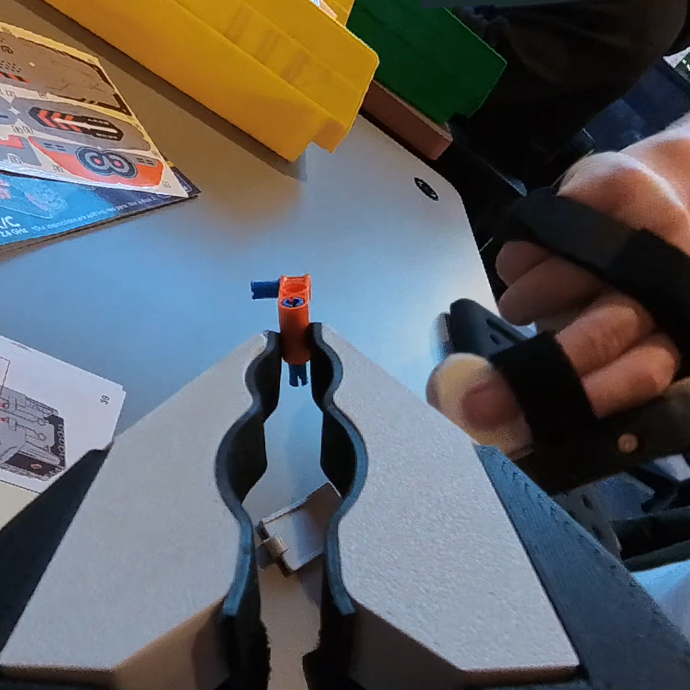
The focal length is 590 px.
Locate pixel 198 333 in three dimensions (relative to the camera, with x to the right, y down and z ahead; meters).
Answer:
(-0.073, -0.004, 0.285)

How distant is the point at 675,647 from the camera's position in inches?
2.63

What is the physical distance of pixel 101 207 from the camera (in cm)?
29.5

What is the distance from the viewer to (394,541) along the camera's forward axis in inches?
3.07

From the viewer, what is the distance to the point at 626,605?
0.071 meters

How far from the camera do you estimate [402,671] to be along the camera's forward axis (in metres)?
0.066

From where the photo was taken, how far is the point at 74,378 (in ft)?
0.727

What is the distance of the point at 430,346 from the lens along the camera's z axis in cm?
43.5

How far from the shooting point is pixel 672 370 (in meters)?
0.211

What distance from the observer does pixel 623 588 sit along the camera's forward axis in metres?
0.073
